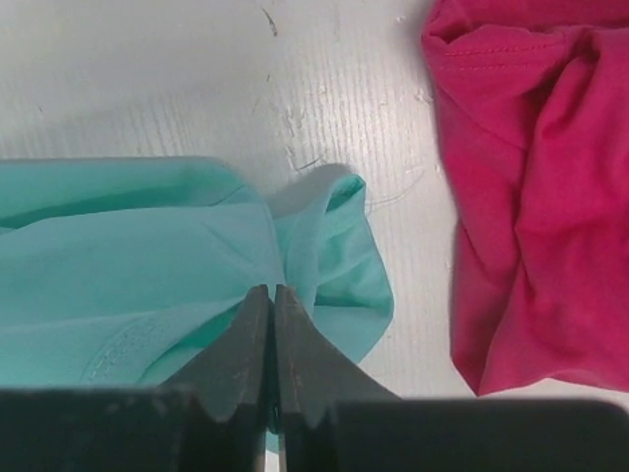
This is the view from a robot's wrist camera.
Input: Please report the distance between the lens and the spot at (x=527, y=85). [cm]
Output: 23.3 centimetres
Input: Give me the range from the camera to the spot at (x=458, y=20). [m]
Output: 0.226 metres
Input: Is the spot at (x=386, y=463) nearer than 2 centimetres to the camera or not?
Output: no
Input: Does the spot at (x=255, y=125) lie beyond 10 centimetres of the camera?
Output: yes
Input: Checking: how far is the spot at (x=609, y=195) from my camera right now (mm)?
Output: 254 millimetres
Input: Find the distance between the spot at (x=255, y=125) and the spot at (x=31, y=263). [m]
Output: 0.136 metres
